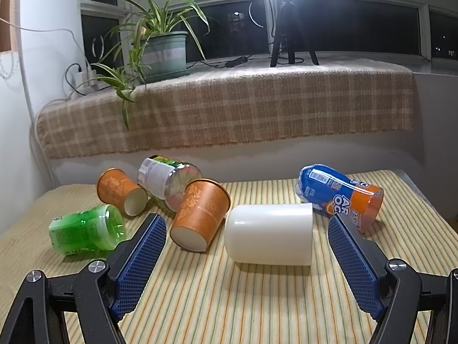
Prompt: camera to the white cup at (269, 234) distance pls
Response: Depth: 0.242 m.

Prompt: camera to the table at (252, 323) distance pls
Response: Depth: 0.198 m.

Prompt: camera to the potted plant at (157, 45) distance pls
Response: Depth: 0.525 m.

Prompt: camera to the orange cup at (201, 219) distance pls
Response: Depth: 0.291 m.

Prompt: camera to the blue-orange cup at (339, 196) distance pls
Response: Depth: 0.303 m.

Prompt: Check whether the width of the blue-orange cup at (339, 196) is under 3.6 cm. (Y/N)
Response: N

